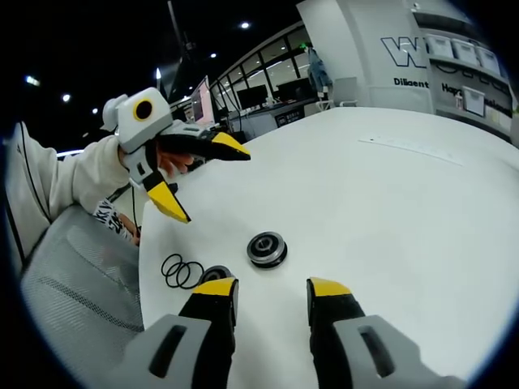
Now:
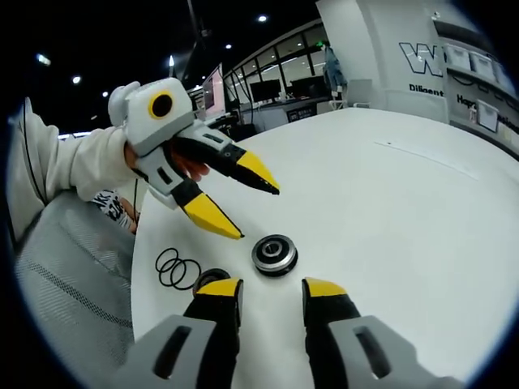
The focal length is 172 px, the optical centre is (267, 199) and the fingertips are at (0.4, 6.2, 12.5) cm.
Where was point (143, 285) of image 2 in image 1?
[151, 289]
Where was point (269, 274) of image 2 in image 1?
[262, 266]
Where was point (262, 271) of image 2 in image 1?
[256, 264]
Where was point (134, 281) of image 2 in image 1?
[142, 286]
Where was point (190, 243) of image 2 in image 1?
[192, 246]
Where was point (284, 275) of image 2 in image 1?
[276, 266]
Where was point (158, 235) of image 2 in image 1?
[161, 242]
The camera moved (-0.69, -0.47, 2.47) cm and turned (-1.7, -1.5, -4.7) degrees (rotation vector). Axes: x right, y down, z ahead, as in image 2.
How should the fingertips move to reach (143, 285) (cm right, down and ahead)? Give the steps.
Same point in image 1: (151, 289)
Lens distortion: too large to triangulate
Depth by eye ≈ 16.4 cm
Right of the camera ≈ -16.8 cm
Down from the camera ≈ 11.7 cm
From the fingertips = (right, down, depth) − fingertips = (-16.8, 11.7, 16.4) − (0.4, 6.2, 12.5) = (-17.2, 5.5, 3.9) cm
Between the fingers? no
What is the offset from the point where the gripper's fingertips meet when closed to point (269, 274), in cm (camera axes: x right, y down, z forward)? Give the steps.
Same point in image 1: (262, 266)
Lens distortion: too large to triangulate
Depth by eye ≈ 14.6 cm
Right of the camera ≈ 0.2 cm
Down from the camera ≈ 6.9 cm
From the fingertips = (right, down, depth) − fingertips = (0.2, 6.9, 14.6) − (0.4, 6.2, 12.5) = (-0.2, 0.7, 2.1) cm
Between the fingers? no
